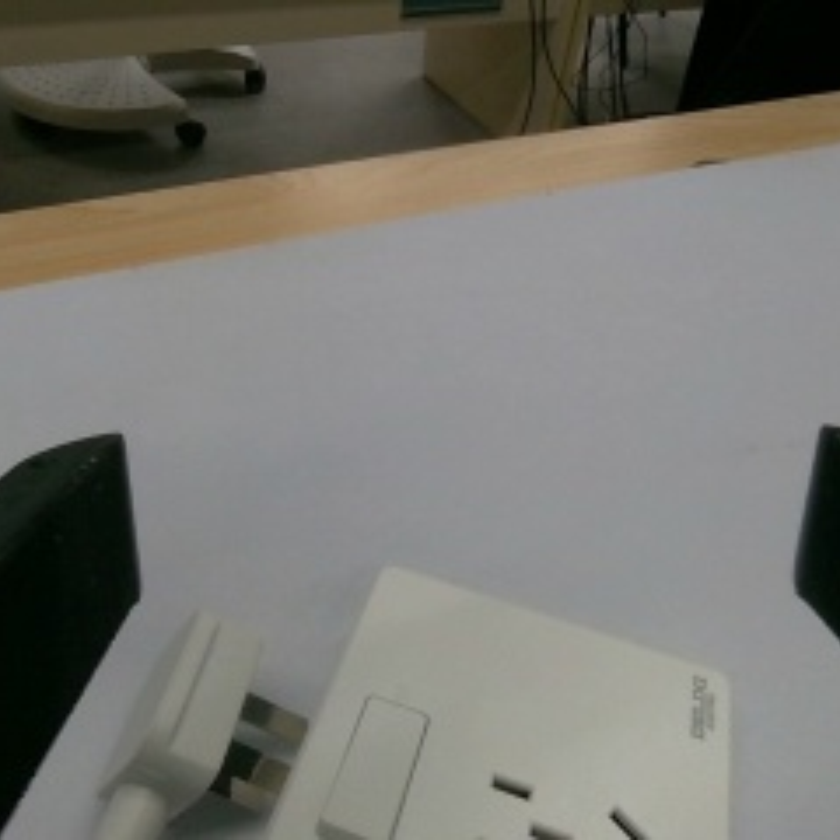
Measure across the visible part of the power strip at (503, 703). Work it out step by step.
Physical size ≈ 9.0 cm
Endpoints: (323, 703), (729, 703)
Size in pixels = 729 - 323 = 406 px
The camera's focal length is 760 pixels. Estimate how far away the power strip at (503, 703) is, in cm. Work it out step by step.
Distance from the camera = focal length · physical size / size in pixels = 760 · 9.0 / 406 = 16.8 cm
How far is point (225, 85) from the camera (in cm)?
195.3
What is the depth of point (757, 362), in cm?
29.3
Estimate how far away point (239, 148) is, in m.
1.704
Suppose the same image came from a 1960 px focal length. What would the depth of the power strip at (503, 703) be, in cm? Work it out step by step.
Distance from the camera = focal length · physical size / size in pixels = 1960 · 9.0 / 406 = 43.4 cm
